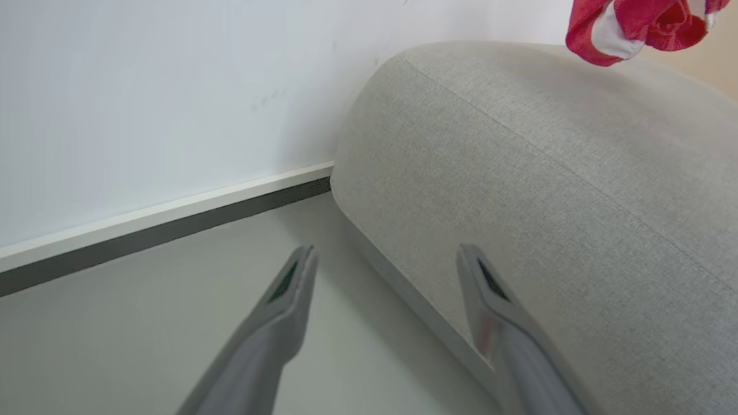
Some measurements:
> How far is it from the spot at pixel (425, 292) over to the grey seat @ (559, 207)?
Best guess: 19.0 centimetres.
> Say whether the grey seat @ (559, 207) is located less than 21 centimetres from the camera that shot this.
nope
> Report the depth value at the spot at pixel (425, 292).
I'd estimate 42.2 centimetres.
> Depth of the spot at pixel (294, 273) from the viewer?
9.3 centimetres.
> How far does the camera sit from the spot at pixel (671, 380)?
I'd say 25.1 centimetres.
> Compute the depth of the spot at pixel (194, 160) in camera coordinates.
About 47.2 centimetres from the camera.
